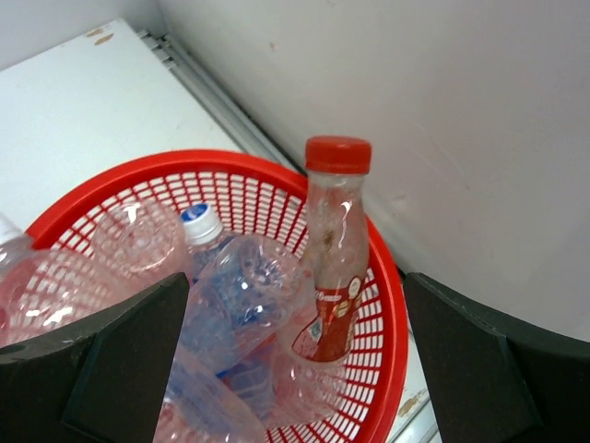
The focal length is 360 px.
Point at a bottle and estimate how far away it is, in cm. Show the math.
Position in the image: (138, 239)
Edge pixels: (96, 260), (182, 228)
Apparent span = √((182 − 96)² + (260 − 228)²) = 92 px
Real span ≈ 5.8 cm
Distance from the camera = focal length × real span / apparent span = 360 × 5.8 / 92 = 22.7 cm
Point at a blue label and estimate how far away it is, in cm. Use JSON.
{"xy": [195, 211], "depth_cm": 27.5}
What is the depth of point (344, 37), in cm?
30.8
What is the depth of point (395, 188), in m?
0.39
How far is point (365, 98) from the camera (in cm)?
33.6
